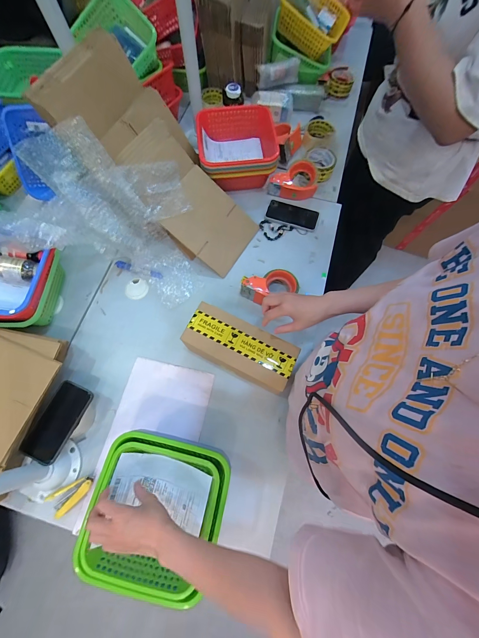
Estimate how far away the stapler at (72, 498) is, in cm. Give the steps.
Edges: (92, 478), (56, 519)
Actual span parallel to the image plane ≈ 11.3 cm
Span in pixels = √((92 − 56)² + (519 − 478)²) = 55 px
Focal length ≈ 260 px
Depth = focal length × actual span ÷ span in pixels = 260 × 11.3 ÷ 55 = 53.4 cm
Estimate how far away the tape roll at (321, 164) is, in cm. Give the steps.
Edges: (312, 148), (328, 179)
Actual span parallel to the image plane ≈ 11.3 cm
Span in pixels = √((328 − 312)² + (179 − 148)²) = 35 px
Depth = focal length × actual span ÷ span in pixels = 260 × 11.3 ÷ 35 = 83.9 cm
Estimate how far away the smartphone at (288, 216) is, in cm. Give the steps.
Edges: (267, 209), (316, 223)
Actual span parallel to the image plane ≈ 15.7 cm
Span in pixels = √((316 − 267)² + (223 − 209)²) = 51 px
Depth = focal length × actual span ÷ span in pixels = 260 × 15.7 ÷ 51 = 80.0 cm
